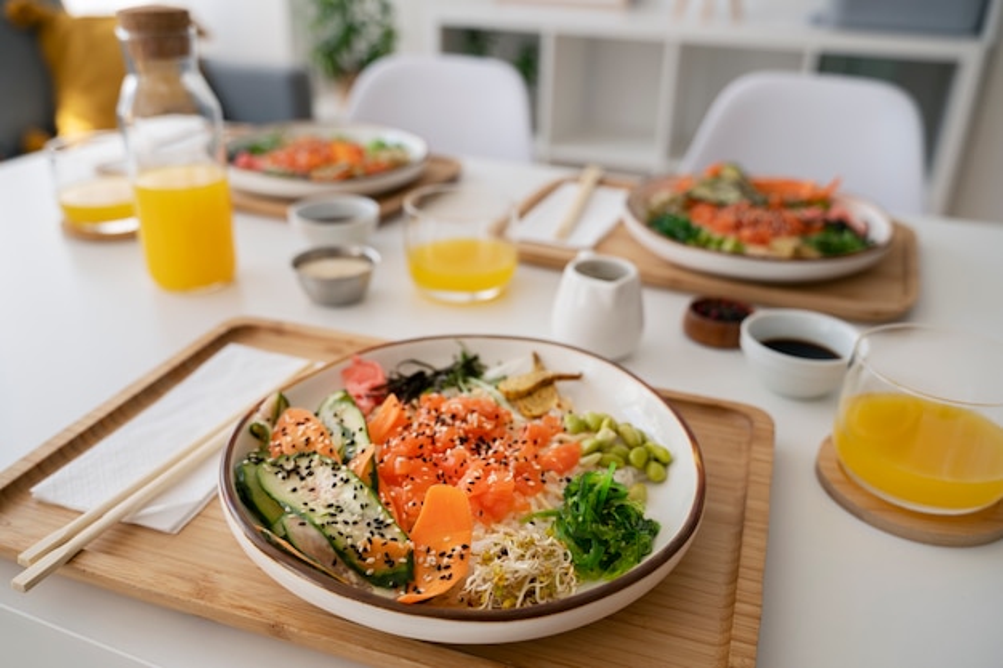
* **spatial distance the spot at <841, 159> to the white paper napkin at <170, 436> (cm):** 79.6
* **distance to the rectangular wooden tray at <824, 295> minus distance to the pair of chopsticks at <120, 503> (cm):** 24.4
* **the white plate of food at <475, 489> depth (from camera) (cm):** 56.6
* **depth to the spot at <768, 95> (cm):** 118.1
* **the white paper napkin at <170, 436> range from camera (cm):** 64.7
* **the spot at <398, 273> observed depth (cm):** 87.7
